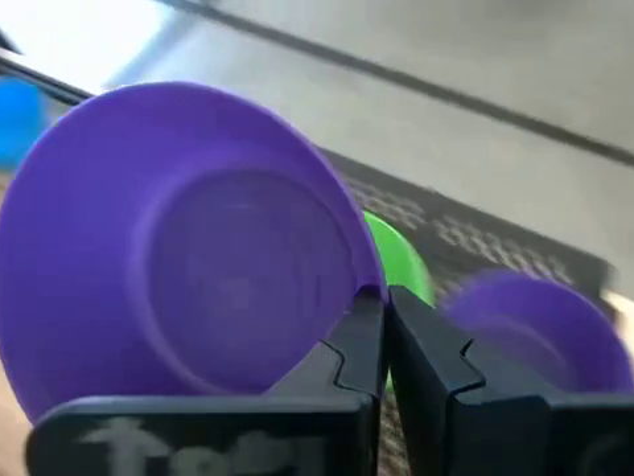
Query: camera distance: the green bowl at (396,265) less than the spot at pixel (330,99)?
(A) Yes (B) No
Result: A
Query: From the camera, how far is the spot at pixel (410,295)?
(A) 2.0 inches (B) 3.8 inches
Result: B
Query: What is the Euclidean distance between the spot at pixel (201,209) and the green bowl at (396,265)?
(A) 6.1 inches (B) 17.3 inches (C) 10.3 inches
Result: A
Query: Say the depth of the spot at pixel (82,357).
(A) 5.5 inches (B) 9.2 inches
Result: A
Query: Quick one: the spot at pixel (201,209) or the spot at pixel (15,218), which is farther out from the camera?
(A) the spot at pixel (15,218) (B) the spot at pixel (201,209)
Result: B
